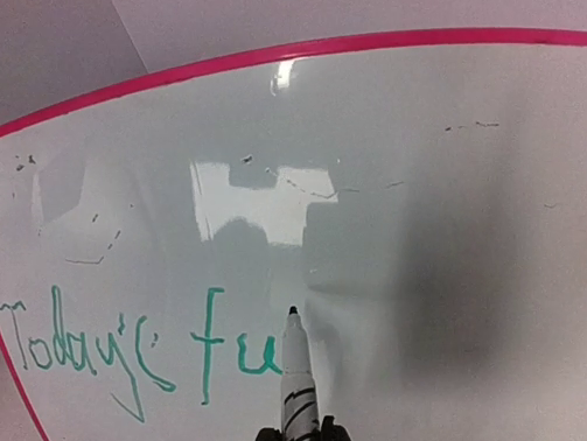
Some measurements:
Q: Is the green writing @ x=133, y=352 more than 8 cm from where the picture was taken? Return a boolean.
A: true
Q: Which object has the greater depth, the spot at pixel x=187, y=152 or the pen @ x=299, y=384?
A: the spot at pixel x=187, y=152
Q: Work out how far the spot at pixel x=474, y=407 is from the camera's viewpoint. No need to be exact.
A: 16 cm
